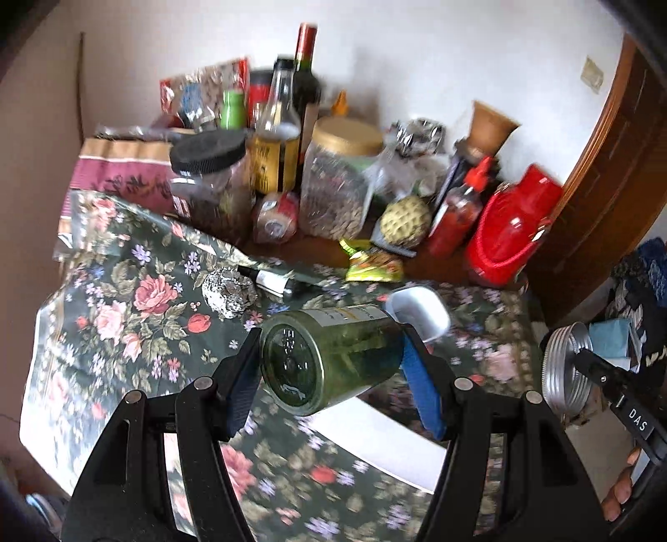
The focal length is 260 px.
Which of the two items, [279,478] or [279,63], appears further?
[279,63]

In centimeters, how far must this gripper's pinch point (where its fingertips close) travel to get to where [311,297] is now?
17.1

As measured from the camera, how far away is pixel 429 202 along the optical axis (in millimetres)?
434

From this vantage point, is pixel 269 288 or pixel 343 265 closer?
pixel 269 288

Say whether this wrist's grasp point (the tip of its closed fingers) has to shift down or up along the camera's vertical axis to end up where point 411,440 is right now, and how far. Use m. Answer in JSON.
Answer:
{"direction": "down", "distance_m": 0.121}

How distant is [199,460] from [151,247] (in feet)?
0.996

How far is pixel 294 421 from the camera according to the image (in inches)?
8.07

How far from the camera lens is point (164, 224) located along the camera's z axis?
248 mm

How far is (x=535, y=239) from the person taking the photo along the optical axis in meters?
0.251

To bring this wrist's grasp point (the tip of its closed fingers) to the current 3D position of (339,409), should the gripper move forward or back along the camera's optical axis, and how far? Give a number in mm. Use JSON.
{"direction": "forward", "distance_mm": 79}

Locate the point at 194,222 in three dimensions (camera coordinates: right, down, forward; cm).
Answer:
(-16.5, -5.5, 27.1)

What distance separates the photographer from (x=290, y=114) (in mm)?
292

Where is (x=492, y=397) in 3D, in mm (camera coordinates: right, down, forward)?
(52, 42, 64)

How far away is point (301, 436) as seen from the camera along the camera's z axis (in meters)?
0.196

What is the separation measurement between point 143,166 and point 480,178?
19.49 inches

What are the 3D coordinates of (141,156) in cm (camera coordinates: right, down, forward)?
(-30.8, -18.0, 29.6)

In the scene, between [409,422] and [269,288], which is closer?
[409,422]

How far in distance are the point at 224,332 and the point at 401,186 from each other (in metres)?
0.312

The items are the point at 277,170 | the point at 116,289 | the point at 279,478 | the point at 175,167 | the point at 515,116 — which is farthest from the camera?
the point at 515,116

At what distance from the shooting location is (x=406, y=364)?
0.102m

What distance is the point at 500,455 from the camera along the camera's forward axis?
7.19 inches

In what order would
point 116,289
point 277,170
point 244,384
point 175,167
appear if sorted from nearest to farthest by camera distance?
1. point 244,384
2. point 175,167
3. point 116,289
4. point 277,170

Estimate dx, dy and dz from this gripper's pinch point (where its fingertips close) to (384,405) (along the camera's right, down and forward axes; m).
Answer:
(0.051, 0.103, 0.096)

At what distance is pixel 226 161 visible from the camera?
0.720ft

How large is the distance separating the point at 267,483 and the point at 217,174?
0.295 metres

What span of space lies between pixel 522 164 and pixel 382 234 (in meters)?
0.483

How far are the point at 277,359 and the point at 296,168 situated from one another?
1.098 ft
